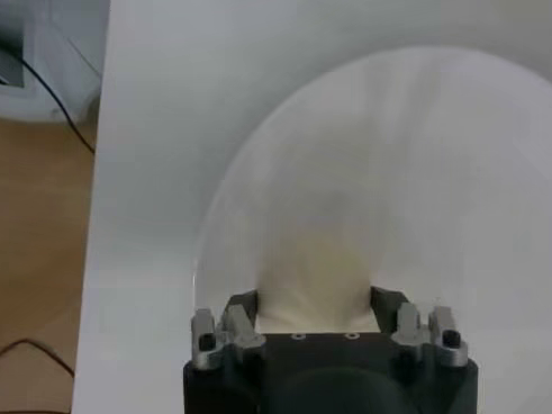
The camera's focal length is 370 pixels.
What's the distance from my viewpoint to the surface at (295, 36) in centimeters?
Answer:
23.5
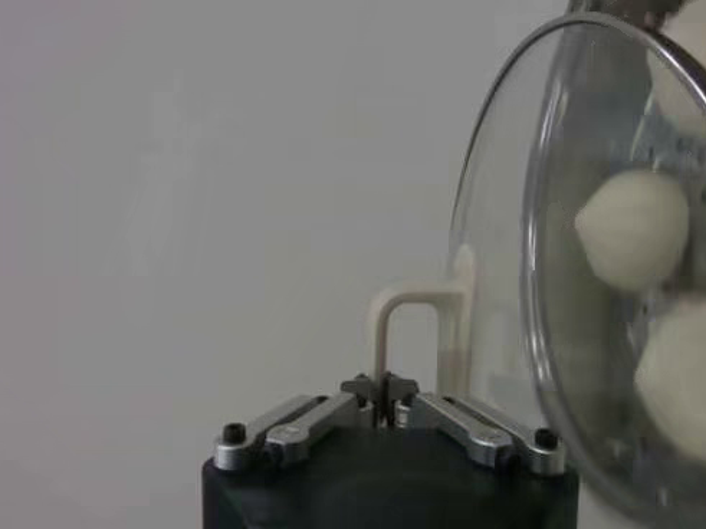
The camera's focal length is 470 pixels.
What's the distance from my viewpoint to the buns at pixel (633, 230) in centimeters?
Answer:
27.9
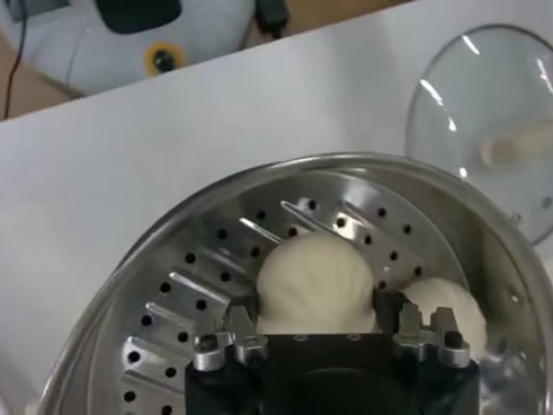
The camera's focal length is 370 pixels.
What's the distance from my viewpoint to the surface at (291, 80) in centimeters?
Answer:
40.1
